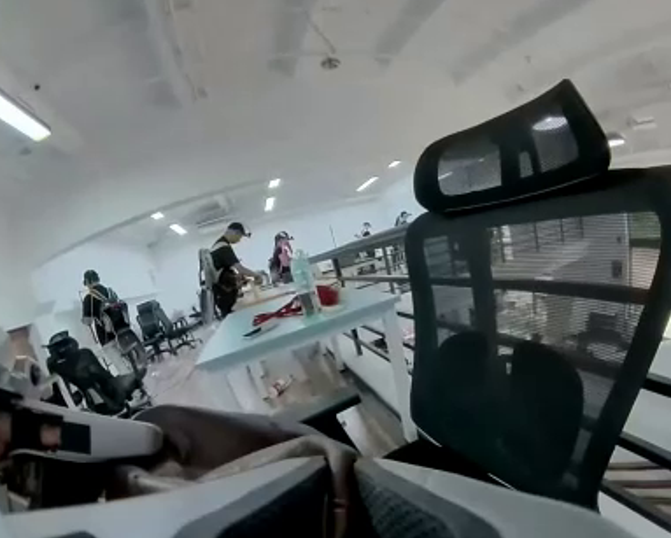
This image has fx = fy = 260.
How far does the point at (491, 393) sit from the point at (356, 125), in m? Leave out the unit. 3.974
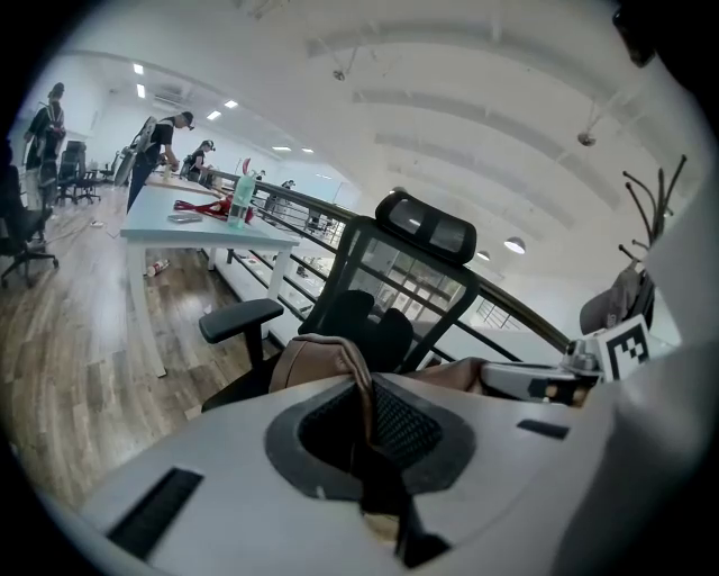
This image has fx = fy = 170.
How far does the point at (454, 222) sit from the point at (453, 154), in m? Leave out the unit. 3.963
